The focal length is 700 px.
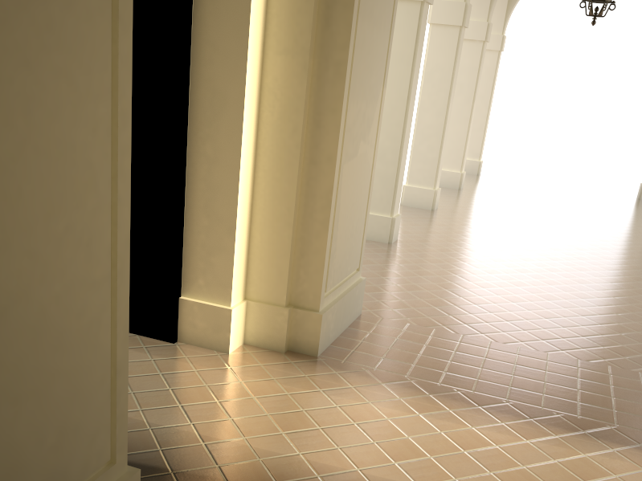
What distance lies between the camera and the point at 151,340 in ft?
21.1

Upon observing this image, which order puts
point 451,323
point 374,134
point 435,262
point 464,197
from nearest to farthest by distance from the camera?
point 374,134
point 451,323
point 435,262
point 464,197

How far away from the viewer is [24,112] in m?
2.54

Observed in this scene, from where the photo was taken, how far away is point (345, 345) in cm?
684

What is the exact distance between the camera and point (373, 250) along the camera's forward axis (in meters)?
10.9

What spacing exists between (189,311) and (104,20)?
3791 millimetres

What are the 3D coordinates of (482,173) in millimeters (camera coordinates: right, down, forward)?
(5139, -2105, 22963)

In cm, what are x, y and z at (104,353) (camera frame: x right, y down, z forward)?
(-100, 52, 321)

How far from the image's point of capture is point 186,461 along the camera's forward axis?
176 inches

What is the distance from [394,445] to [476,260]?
642cm

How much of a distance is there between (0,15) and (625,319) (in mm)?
8167

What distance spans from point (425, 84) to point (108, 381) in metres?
12.4

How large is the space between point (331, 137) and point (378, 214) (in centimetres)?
546

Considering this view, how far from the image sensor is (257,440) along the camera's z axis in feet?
15.9

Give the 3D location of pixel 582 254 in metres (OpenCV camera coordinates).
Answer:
(4.56, 0.25, 12.37)

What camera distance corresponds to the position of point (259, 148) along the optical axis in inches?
246

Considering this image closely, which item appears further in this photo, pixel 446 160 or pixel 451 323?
pixel 446 160

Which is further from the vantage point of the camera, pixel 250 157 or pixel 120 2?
pixel 250 157

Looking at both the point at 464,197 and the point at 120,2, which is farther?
the point at 464,197

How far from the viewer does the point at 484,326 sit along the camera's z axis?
7.89 metres

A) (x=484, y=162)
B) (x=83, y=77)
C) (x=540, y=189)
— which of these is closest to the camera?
(x=83, y=77)

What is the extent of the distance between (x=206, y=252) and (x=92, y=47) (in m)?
3.51

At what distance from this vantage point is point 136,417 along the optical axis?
4972 mm
